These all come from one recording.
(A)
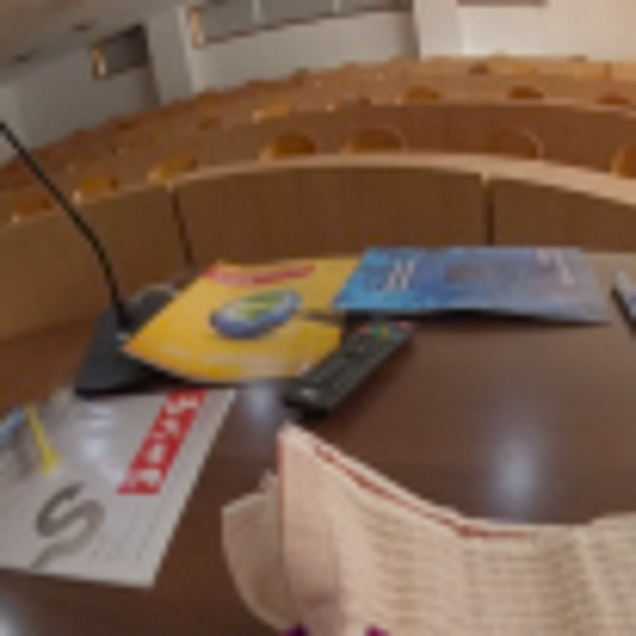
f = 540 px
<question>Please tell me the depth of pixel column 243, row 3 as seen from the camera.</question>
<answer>6439 millimetres</answer>
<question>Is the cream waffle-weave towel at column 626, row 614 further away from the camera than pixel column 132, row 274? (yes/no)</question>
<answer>No</answer>
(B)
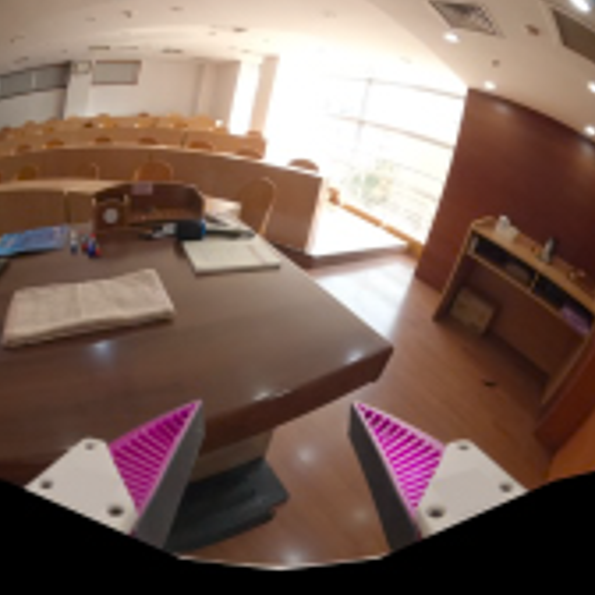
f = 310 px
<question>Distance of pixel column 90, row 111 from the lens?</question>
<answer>4694 millimetres</answer>
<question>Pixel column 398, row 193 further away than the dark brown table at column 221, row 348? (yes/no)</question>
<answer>Yes</answer>
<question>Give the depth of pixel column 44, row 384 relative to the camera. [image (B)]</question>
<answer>368 millimetres</answer>
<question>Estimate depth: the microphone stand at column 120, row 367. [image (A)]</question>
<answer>527 millimetres</answer>
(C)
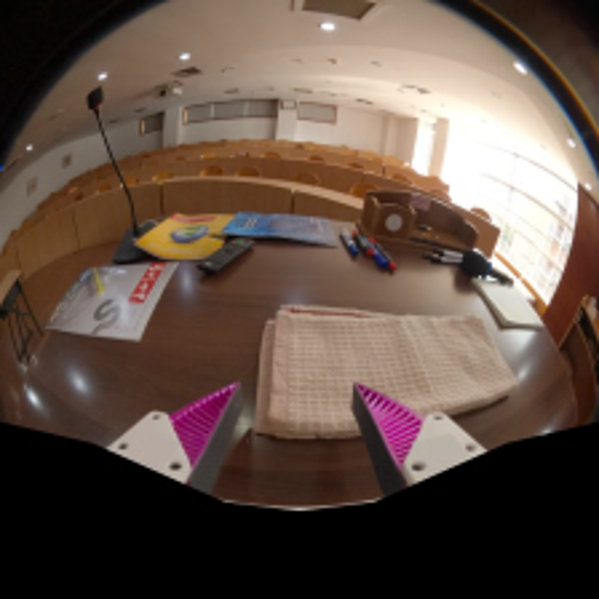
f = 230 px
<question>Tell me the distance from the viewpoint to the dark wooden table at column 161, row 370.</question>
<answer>238 millimetres</answer>
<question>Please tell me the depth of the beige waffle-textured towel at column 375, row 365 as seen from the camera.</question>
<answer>260 millimetres</answer>
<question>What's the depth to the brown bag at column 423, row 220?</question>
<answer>680 millimetres</answer>
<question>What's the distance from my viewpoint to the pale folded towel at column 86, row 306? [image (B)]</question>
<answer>532 millimetres</answer>
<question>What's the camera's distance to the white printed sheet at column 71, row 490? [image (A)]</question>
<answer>384 millimetres</answer>
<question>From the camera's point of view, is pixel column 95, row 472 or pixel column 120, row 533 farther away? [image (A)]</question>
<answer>Pixel column 95, row 472</answer>
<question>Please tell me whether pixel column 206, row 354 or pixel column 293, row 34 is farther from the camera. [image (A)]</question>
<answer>Pixel column 293, row 34</answer>
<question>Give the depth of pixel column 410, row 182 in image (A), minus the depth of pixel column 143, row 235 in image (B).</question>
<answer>1158 millimetres</answer>
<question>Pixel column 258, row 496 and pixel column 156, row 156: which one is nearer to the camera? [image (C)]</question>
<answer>Pixel column 258, row 496</answer>
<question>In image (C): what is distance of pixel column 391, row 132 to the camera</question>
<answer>5280 millimetres</answer>
